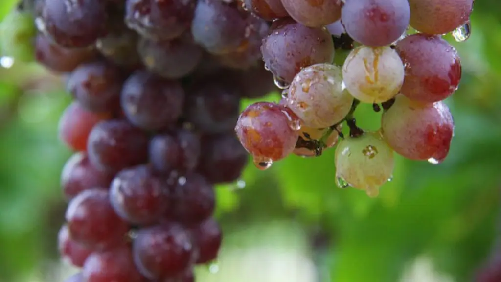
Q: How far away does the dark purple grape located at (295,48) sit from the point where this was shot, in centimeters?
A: 22.5 centimeters.
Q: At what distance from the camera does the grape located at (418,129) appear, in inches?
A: 8.8 inches.
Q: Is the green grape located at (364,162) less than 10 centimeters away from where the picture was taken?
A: No.
